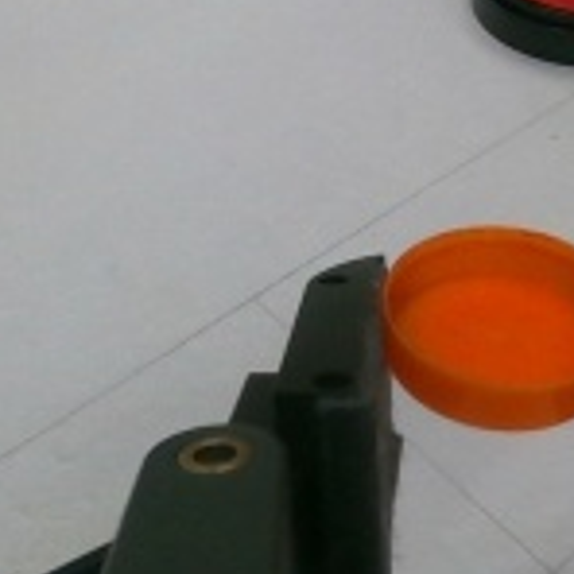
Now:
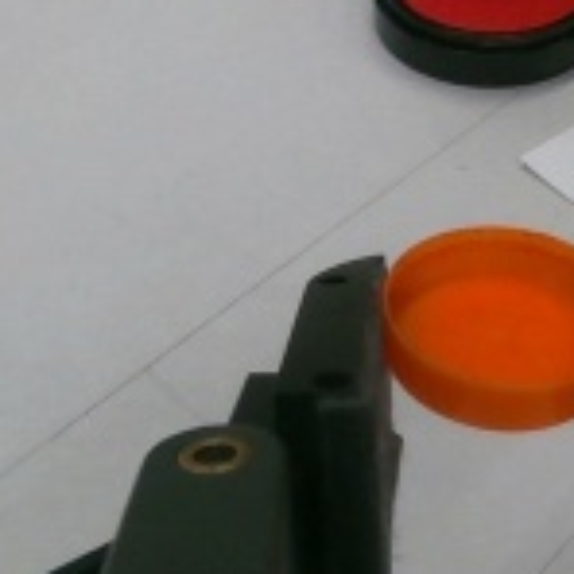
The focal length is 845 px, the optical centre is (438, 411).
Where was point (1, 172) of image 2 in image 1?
[119, 117]
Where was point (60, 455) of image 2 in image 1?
[174, 372]
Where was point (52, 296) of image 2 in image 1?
[166, 230]
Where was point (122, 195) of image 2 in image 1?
[232, 144]
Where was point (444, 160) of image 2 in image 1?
[536, 130]
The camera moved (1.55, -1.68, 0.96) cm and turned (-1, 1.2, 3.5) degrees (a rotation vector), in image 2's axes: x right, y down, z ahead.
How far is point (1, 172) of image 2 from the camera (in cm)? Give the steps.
Same point in image 1: (119, 117)
Lens distortion: small
With the camera's turn undone = (119, 117) rotated by (1, -1.2, -3.5) degrees = (78, 119)
Shift in x = 78 - 1 = 77 px
Pixels from centre = 78 - 438 = -360 px
Depth = (focal length × move right - pixels from centre × move ahead) / shift = (845 × 1.55 - (-360) × 0.96) / 77 = (1309.75 - (-345.6)) / 77 = 1655.35 / 77 = 21.5 cm
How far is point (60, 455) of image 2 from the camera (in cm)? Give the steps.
Same point in image 1: (174, 372)
Lens distortion: small
With the camera's turn undone = (174, 372) rotated by (1, -1.2, -3.5) degrees = (152, 374)
Shift in x = 152 - 60 = 92 px
Pixels from centre = 152 - 438 = -286 px
Depth = (focal length × move right - pixels from centre × move ahead) / shift = (845 × 1.55 - (-286) × 0.96) / 92 = (1309.75 - (-274.56)) / 92 = 1584.31 / 92 = 17.2 cm
